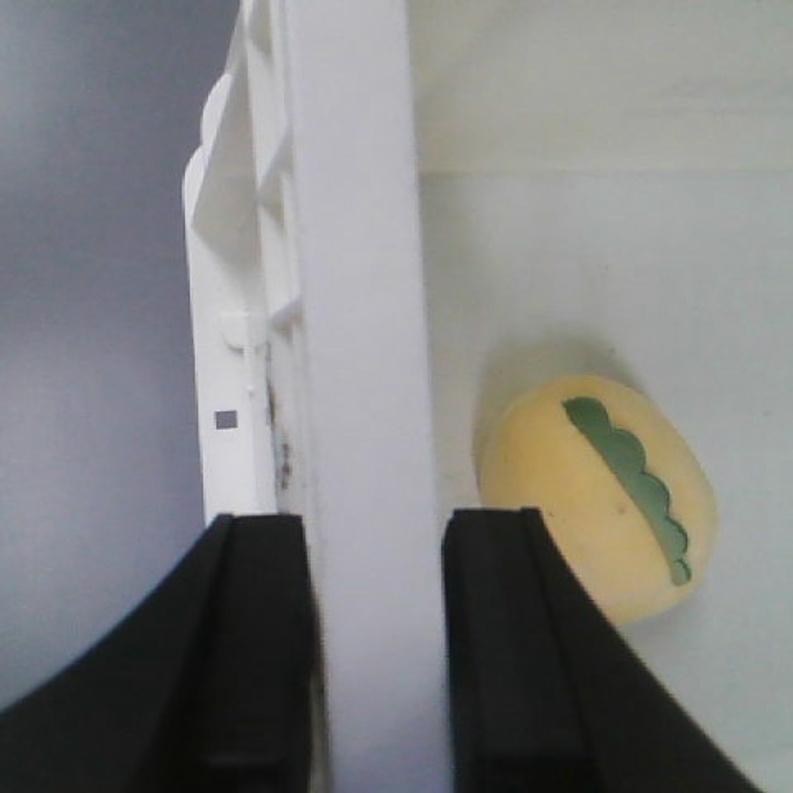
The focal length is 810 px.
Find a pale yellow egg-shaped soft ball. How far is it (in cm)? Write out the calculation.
Pixel: (541, 463)
Edge pixels: (512, 403), (700, 574)
Apparent size = sqrt((700 - 512)^2 + (574 - 403)^2) = 254 px
Real size: about 8.6 cm
Depth = focal length * real size / apparent size = 810 * 8.6 / 254 = 27.4 cm
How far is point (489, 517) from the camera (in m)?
0.10
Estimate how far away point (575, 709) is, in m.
0.07
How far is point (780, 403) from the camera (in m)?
0.37
